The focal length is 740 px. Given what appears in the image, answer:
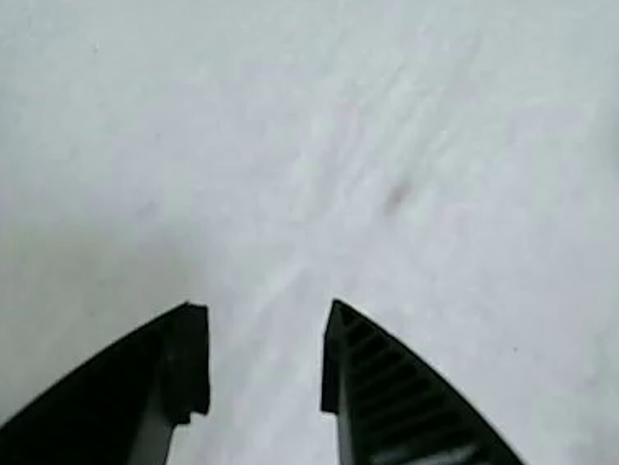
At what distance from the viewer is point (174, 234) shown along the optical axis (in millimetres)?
189

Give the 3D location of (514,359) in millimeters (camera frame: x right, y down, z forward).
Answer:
(50, 31, 188)

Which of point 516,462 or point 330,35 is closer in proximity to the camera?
point 516,462

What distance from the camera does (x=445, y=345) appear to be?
0.614 ft

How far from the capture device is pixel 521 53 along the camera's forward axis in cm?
23.0

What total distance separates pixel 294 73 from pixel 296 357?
8.5 cm

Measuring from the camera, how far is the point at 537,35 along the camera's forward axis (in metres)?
0.234

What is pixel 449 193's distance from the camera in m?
0.206

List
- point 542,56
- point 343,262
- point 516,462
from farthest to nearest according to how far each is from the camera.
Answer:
point 542,56
point 343,262
point 516,462

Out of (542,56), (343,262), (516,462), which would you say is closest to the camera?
(516,462)

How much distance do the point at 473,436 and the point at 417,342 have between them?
0.089m

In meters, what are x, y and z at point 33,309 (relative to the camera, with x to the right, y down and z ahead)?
(-0.067, 0.019, 0.175)

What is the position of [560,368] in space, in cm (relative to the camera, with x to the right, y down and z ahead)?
(6.1, 3.3, 18.9)

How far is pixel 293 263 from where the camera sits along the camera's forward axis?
0.190m

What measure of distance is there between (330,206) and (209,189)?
33 millimetres

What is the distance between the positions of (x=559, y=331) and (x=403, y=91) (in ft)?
0.258

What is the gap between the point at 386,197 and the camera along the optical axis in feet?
0.664

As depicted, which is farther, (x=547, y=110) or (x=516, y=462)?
(x=547, y=110)

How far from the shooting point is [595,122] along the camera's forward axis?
0.223m

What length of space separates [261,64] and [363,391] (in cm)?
13.1

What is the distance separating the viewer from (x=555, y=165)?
0.703ft

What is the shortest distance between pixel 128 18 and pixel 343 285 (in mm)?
102

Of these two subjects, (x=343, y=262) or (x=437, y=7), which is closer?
(x=343, y=262)
